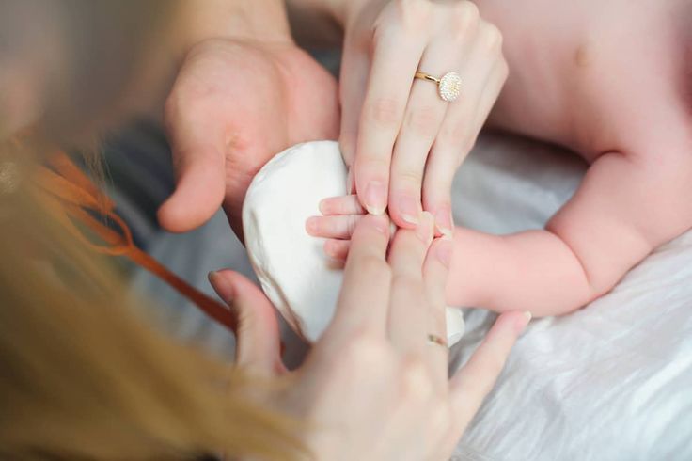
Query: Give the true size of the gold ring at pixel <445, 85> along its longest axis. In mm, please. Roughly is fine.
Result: About 22 millimeters.
